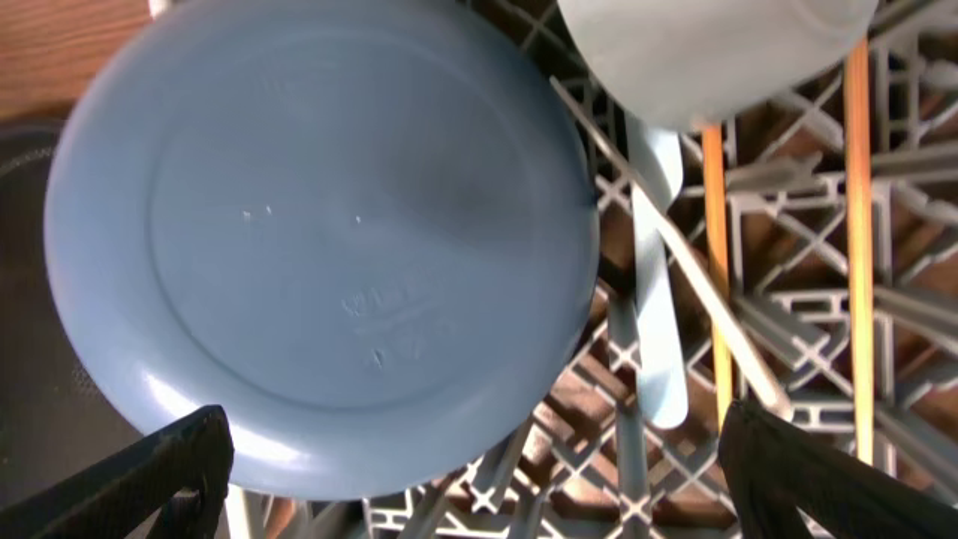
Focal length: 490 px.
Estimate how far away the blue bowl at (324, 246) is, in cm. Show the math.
Actual size ≈ 17.5 cm
Opposite edges: (45, 250), (598, 250)
Size in pixels = 598 - 45 = 553 px
Depth = focal length · actual size / size in pixels = 490 · 17.5 / 553 = 15.5 cm
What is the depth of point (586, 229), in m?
0.175
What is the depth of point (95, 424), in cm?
35.6
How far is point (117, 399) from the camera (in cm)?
14.8
